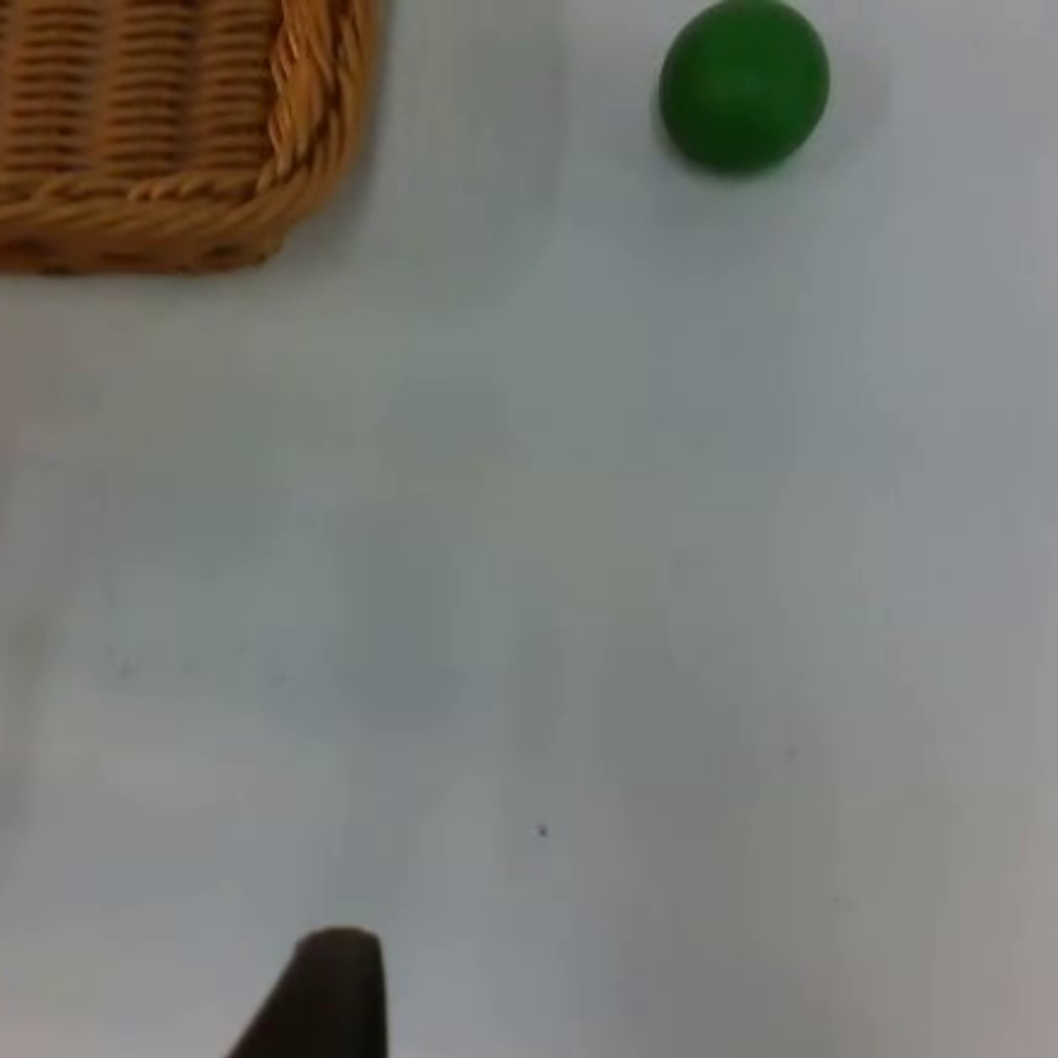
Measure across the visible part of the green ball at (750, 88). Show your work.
Actual size ~ 4.3 cm
Edges: (660, 88), (829, 88)
Size in the image = 829 - 660 = 169 px
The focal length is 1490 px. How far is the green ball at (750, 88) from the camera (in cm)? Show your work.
Distance from the camera = focal length * actual size / size in the image = 1490 * 4.3 / 169 = 37.9 cm
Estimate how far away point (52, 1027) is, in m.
0.353
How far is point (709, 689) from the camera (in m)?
0.373
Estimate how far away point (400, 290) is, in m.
0.409
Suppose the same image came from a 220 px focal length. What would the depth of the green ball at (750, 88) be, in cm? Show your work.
Distance from the camera = focal length * actual size / size in the image = 220 * 4.3 / 169 = 5.6 cm
